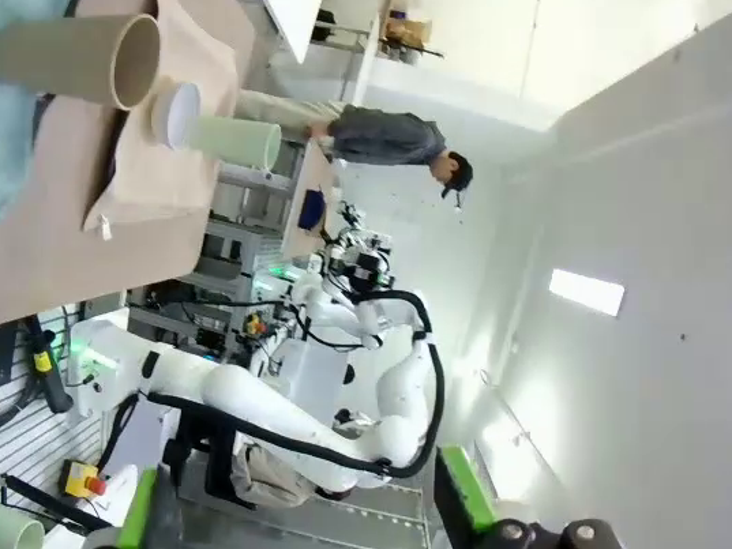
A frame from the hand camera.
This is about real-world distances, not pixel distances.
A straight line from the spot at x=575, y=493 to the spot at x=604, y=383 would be 2.2 feet long.
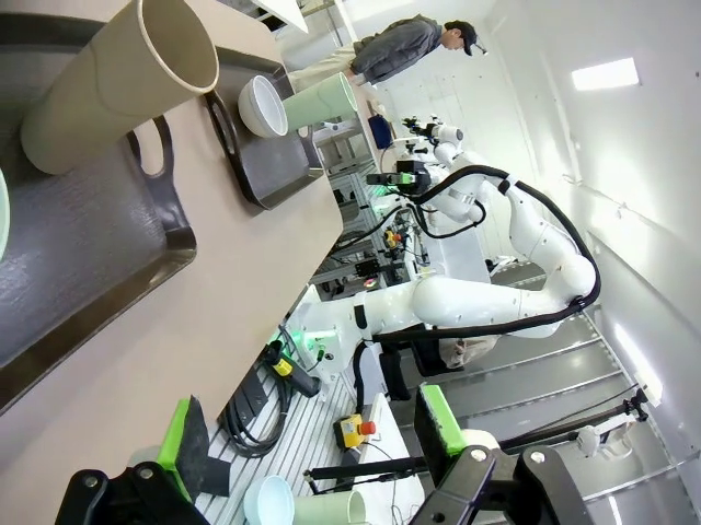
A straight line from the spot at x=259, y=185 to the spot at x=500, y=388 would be 13.7 feet long.
